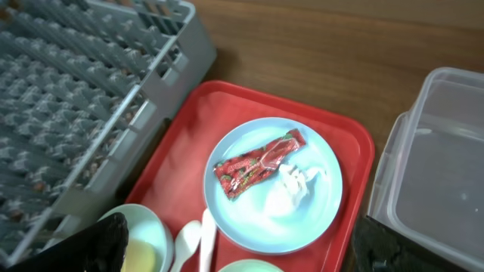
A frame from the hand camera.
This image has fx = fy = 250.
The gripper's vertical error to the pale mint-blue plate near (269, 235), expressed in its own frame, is 7.0in down.
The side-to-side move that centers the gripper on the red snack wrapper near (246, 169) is 0.3in to the right.
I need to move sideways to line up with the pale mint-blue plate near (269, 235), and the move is 1.5in to the right.
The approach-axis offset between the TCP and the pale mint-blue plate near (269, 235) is 6.4in.
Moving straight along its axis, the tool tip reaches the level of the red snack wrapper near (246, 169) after 9.0in.
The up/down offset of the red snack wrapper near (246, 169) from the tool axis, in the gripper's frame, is 4.7in down.
